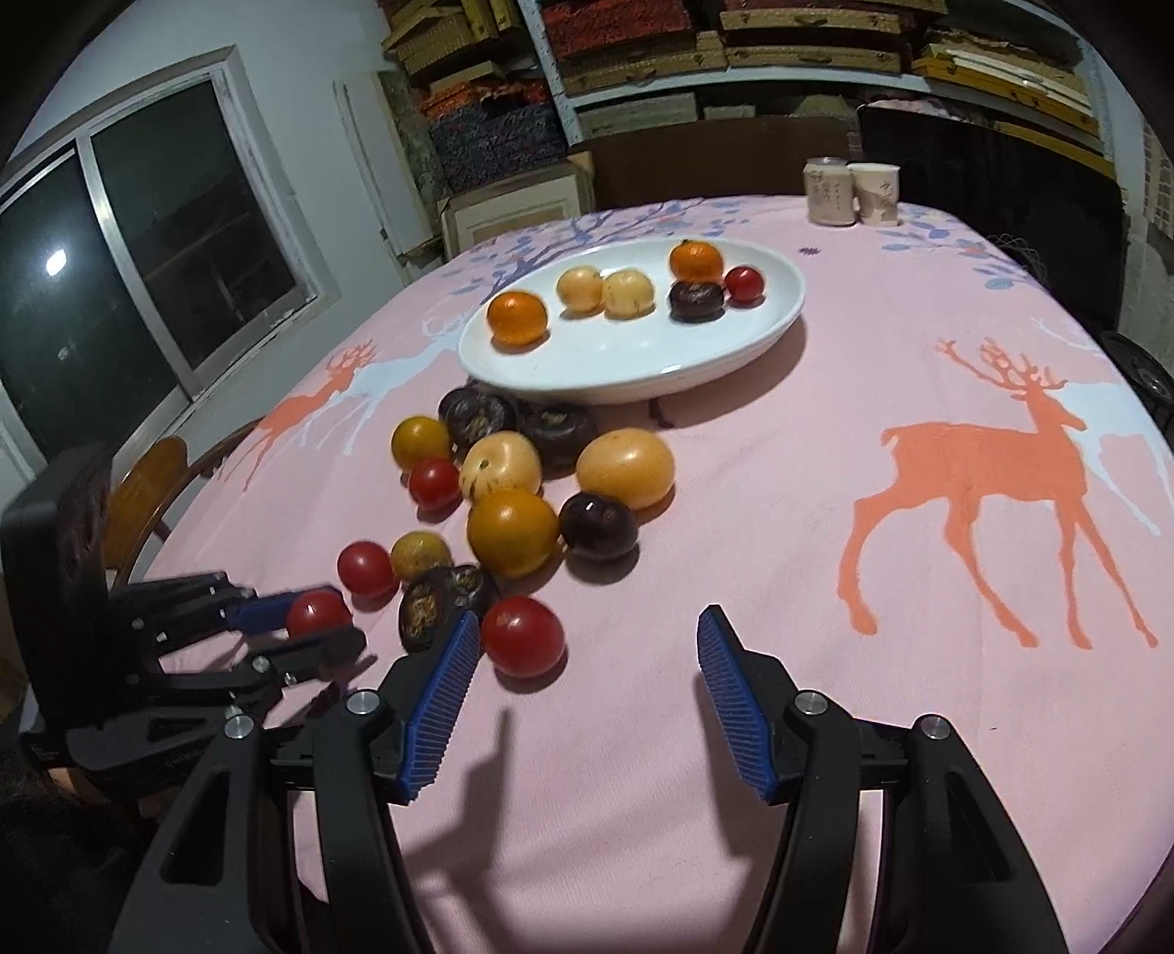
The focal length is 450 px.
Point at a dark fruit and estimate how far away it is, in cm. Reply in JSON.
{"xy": [596, 528], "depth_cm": 17.1}
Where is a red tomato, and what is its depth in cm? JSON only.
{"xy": [523, 641], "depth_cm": 14.5}
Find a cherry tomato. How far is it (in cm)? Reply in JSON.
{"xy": [315, 610], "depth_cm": 16.6}
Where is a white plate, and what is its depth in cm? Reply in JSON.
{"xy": [596, 359], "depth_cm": 29.8}
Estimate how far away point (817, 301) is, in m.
0.30
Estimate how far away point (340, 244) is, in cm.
120.3
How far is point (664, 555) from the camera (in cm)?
18.3
